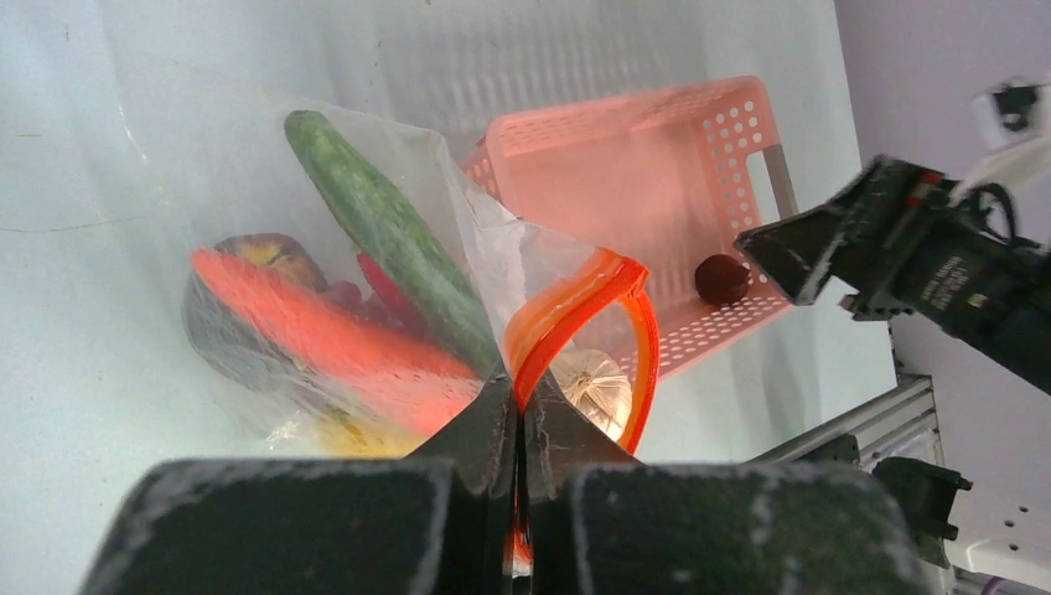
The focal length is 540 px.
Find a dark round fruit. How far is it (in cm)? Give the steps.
Position in the image: (720, 275)
Opposite edges: (694, 280), (747, 280)
Apparent span = 747 - 694 = 53 px
Actual span ≈ 4.9 cm
Distance = focal length × actual span / apparent span = 540 × 4.9 / 53 = 49.9 cm
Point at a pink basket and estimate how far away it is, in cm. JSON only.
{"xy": [619, 170], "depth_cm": 49.0}
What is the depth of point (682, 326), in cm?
49.3
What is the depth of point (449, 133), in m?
0.41
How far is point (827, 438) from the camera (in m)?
0.62
